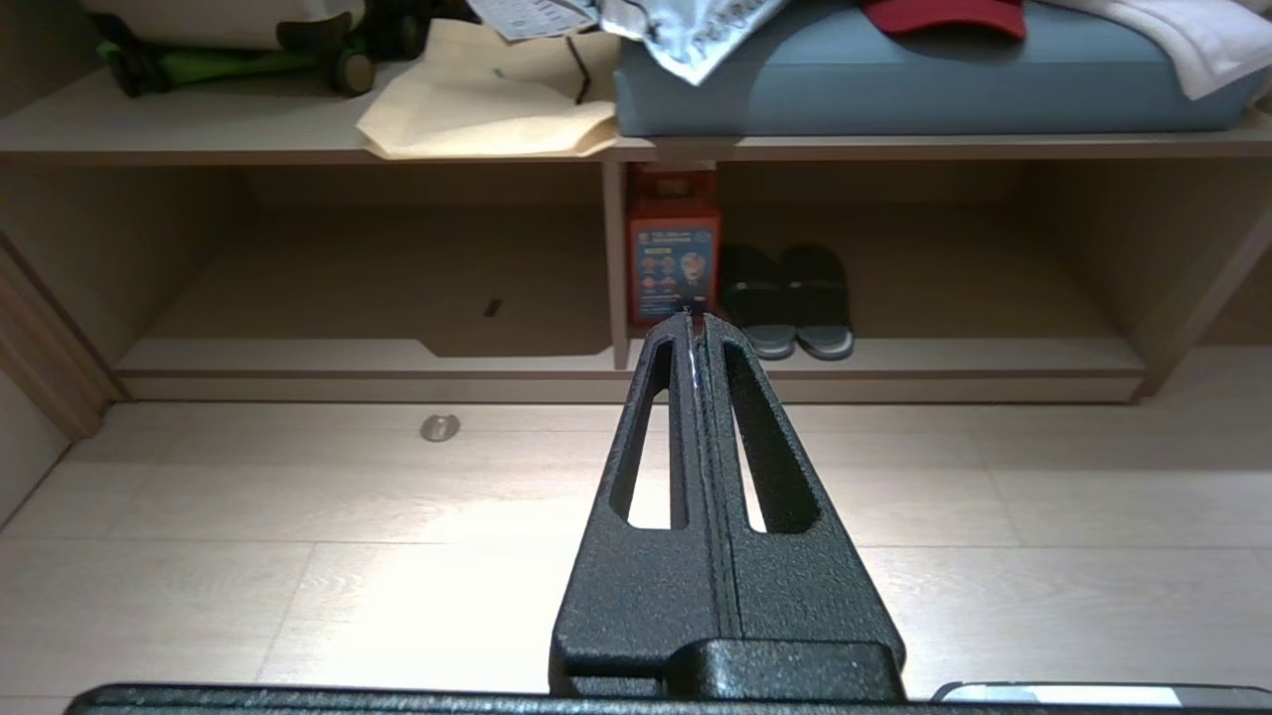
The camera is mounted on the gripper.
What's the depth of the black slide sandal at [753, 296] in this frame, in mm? 1046 millimeters
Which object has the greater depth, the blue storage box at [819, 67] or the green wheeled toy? the green wheeled toy
